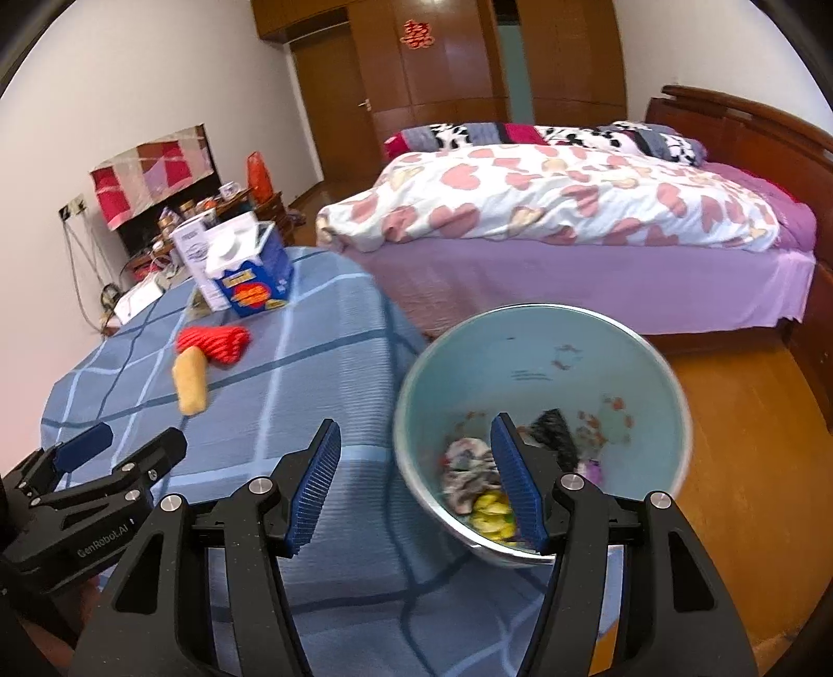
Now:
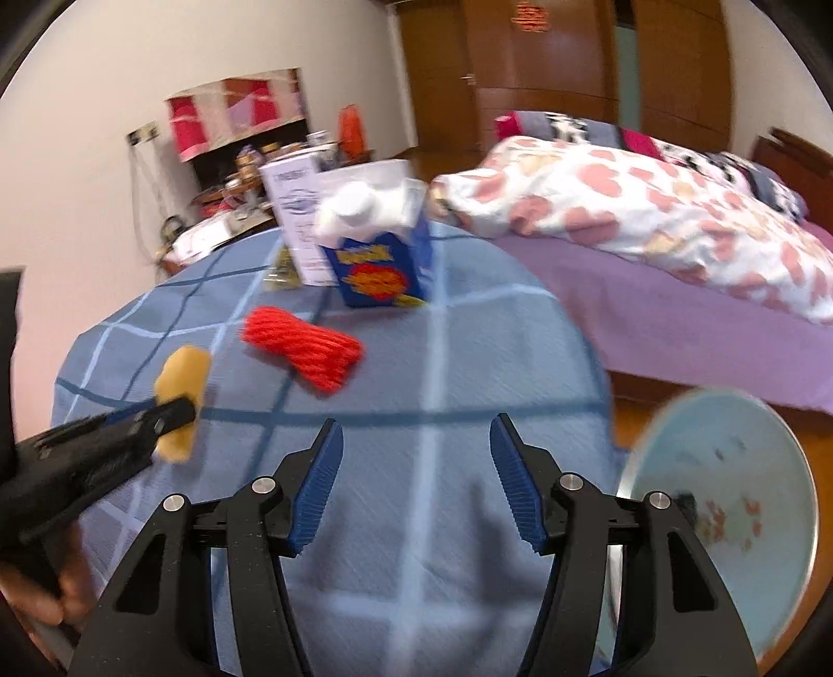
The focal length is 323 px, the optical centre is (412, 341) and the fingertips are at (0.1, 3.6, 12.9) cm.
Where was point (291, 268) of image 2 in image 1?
[203, 302]
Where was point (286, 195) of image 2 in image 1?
[189, 249]
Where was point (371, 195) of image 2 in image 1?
[235, 238]
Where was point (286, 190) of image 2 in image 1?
[188, 246]
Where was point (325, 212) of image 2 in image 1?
[210, 256]
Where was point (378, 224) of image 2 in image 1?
[240, 256]
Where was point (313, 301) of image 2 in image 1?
[219, 320]
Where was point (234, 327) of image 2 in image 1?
[169, 348]
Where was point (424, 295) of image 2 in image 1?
[283, 297]
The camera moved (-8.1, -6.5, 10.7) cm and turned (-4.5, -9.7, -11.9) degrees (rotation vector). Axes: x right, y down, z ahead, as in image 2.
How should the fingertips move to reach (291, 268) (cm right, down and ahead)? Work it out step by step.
Match in image 1: (203, 302)
Lens distortion: too large to triangulate
Depth by eye ≈ 32.0 cm
Right of the camera ≈ -12.8 cm
Down from the camera ≈ -7.7 cm
Offset = (right, down, depth) − fingertips = (-12.8, -7.7, 32.0) − (0.1, 3.6, 12.9) = (-12.9, -11.3, 19.1) cm
Between the fingers? no
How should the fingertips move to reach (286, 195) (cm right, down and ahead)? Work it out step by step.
Match in image 1: (189, 249)
Lens distortion: too large to triangulate
Depth by eye ≈ 23.8 cm
Right of the camera ≈ -10.7 cm
Down from the camera ≈ -12.4 cm
Offset = (right, down, depth) − fingertips = (-10.7, -12.4, 23.8) − (0.1, 3.6, 12.9) = (-10.8, -16.0, 10.9) cm
Between the fingers? no
